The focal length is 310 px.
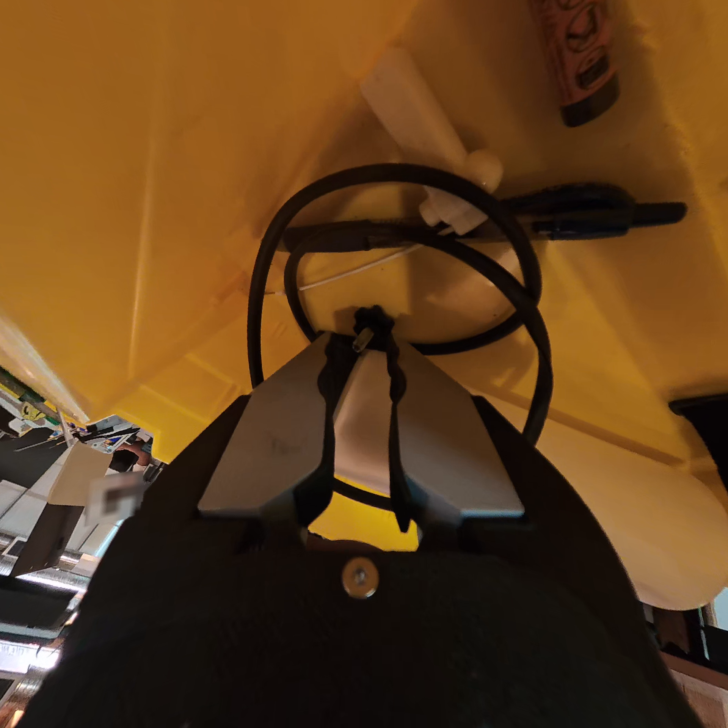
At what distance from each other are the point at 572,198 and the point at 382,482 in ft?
0.43

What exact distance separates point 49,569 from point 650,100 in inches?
281.60

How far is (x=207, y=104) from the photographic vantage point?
6.7cm

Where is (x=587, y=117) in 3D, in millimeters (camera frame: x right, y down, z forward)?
(52, -58, 72)

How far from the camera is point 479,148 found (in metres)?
0.09

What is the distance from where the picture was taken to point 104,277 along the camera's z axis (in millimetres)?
83

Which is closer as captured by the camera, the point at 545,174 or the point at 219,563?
the point at 219,563

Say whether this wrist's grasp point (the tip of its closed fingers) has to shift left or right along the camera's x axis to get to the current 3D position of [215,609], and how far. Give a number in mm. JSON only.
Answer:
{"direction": "left", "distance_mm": 22}

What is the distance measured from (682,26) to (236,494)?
134 millimetres

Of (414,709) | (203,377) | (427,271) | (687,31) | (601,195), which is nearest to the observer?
(414,709)

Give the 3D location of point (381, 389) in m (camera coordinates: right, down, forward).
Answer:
(0.009, 0.013, 0.155)

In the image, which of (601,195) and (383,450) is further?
(383,450)

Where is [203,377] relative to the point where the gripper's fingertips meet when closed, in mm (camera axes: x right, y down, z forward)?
(-89, 23, 17)

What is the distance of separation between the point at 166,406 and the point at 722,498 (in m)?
0.29

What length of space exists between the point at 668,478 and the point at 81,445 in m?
1.64

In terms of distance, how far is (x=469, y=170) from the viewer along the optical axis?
0.287 feet

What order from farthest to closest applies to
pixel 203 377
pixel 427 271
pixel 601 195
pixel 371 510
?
pixel 371 510, pixel 203 377, pixel 427 271, pixel 601 195

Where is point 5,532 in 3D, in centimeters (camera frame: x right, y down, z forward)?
(-512.3, 240.1, 436.0)

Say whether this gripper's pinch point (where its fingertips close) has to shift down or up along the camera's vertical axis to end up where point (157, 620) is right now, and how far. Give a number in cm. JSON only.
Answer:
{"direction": "down", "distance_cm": 5.3}

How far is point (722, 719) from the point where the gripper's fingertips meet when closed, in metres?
2.26

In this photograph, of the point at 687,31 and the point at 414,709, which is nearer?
the point at 414,709

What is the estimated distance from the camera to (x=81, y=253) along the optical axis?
0.235 ft

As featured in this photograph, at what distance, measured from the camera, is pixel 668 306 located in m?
0.11

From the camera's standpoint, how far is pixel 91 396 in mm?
115

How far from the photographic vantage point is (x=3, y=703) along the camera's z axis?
96.22 inches

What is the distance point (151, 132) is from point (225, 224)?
1.75 inches

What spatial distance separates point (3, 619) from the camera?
0.84 m
